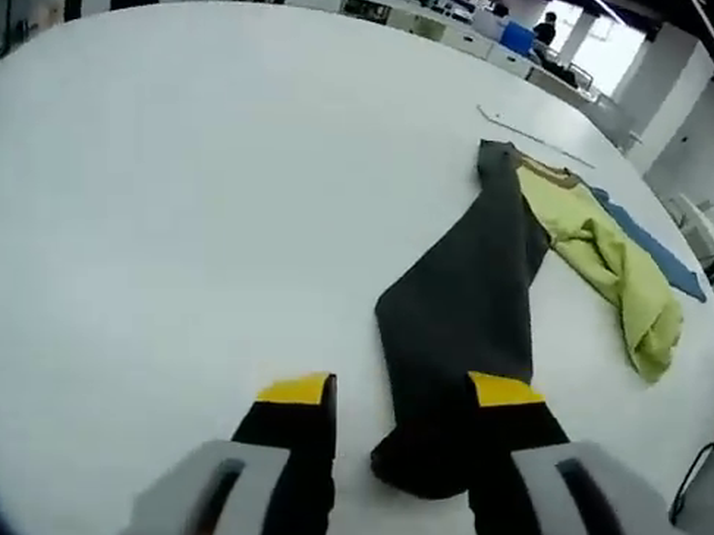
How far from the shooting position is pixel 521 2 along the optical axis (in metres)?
3.784

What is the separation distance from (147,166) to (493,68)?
3.279ft

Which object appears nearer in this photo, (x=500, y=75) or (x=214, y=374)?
(x=214, y=374)

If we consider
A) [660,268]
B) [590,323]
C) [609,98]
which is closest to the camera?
[590,323]

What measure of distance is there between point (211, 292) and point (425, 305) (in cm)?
11.8

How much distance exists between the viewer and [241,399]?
4.94 inches

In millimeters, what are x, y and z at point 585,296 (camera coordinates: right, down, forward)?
(205, 31, 223)

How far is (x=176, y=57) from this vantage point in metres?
0.329

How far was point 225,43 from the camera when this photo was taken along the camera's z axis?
39.6 centimetres

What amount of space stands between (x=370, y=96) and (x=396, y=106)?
0.121ft

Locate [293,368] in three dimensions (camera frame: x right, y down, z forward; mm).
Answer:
(-31, 49, 141)

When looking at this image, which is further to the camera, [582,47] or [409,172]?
[582,47]

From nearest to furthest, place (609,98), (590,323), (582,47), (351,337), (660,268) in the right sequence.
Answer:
(351,337)
(590,323)
(660,268)
(609,98)
(582,47)

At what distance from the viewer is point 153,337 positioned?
0.129m

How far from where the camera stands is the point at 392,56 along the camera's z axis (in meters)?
0.515

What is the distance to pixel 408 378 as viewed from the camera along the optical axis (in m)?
0.143

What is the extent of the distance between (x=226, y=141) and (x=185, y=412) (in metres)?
0.208

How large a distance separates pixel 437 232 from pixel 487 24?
2902mm

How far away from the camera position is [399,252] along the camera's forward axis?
0.659 ft

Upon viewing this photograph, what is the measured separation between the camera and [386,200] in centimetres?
23.1

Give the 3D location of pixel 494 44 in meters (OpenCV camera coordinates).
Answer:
(0.986, -1.667, 1.695)

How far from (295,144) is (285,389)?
0.211m

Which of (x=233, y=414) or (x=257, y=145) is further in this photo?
(x=257, y=145)
